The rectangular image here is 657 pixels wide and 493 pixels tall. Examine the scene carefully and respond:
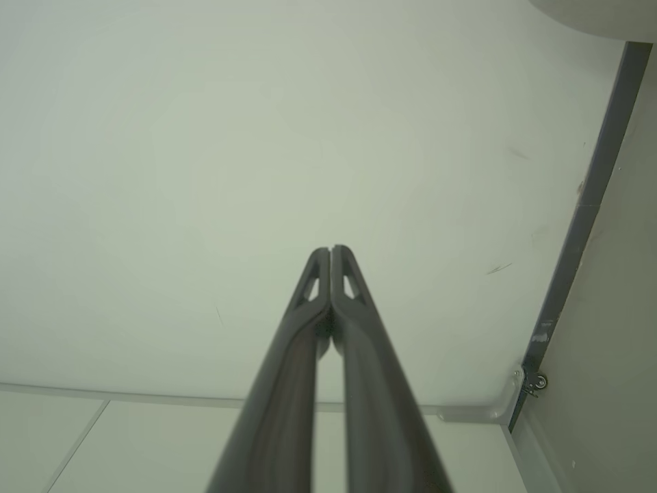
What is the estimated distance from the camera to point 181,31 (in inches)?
23.28

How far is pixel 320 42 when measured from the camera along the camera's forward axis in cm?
60.5

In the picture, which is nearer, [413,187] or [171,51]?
[171,51]

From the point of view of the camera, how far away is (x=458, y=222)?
30.32 inches

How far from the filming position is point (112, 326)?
899 mm

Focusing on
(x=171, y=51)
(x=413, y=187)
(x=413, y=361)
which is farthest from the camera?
(x=413, y=361)

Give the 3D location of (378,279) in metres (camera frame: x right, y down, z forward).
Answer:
(0.124, 0.081, 0.841)

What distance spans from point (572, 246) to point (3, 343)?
1.56m

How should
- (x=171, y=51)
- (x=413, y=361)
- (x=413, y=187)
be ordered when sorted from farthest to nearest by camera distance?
(x=413, y=361) > (x=413, y=187) > (x=171, y=51)

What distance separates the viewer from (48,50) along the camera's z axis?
599 millimetres

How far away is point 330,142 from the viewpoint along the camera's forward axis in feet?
2.25

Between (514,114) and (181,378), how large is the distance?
3.556 ft

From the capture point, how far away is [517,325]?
91.1cm

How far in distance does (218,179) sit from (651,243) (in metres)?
0.83

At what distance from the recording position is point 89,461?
0.82 metres

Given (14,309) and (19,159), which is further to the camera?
(14,309)

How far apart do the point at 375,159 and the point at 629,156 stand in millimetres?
486

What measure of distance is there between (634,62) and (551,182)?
23.3cm

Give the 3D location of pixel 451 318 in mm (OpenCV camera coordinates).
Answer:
(325, 190, 899)

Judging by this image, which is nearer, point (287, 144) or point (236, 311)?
point (287, 144)

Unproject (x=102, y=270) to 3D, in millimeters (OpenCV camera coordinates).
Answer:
(-565, 60, 819)

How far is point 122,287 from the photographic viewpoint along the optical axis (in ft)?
2.76

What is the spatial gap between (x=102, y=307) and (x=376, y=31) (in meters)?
0.90
